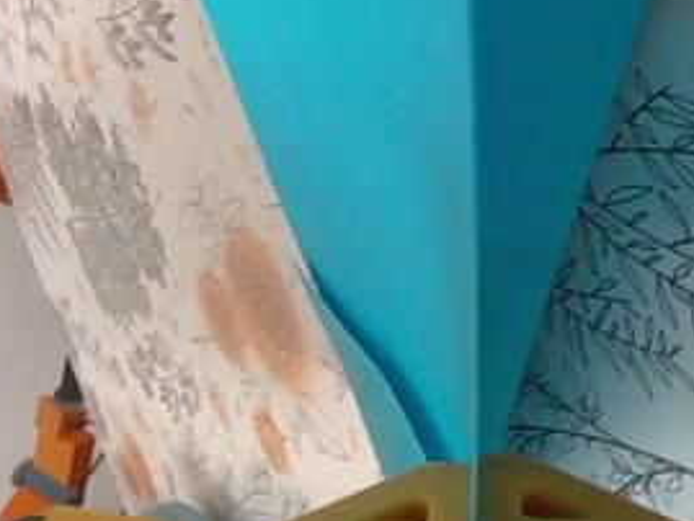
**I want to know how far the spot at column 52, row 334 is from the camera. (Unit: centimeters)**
68.4 cm.

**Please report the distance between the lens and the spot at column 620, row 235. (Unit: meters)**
0.131 m.

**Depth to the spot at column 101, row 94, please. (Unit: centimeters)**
34.0 cm.

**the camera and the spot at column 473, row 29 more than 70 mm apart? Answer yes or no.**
Yes.

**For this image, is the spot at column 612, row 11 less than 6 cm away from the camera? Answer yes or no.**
No.

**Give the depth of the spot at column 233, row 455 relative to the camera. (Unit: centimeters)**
35.7 cm.

